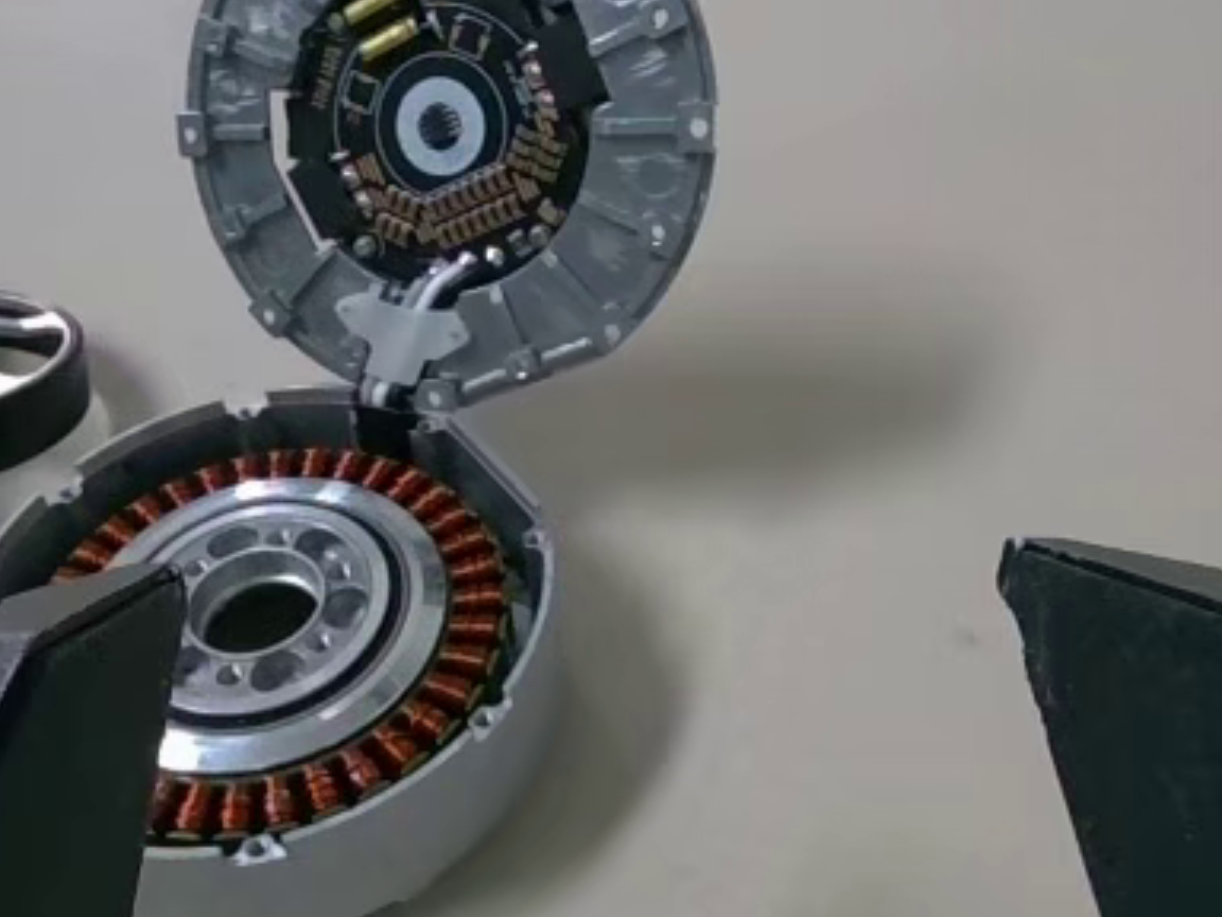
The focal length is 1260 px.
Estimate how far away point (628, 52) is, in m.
0.199
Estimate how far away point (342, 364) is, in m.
0.225
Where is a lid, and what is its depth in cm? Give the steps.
Pixel: (459, 211)
Endpoints: (206, 202), (696, 5)
Apparent size = sqrt((696 - 206)^2 + (202 - 5)^2) = 528 px
True size ≈ 9.1 cm
Depth = focal length * true size / apparent size = 1260 * 9.1 / 528 = 21.7 cm
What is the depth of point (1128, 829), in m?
0.086
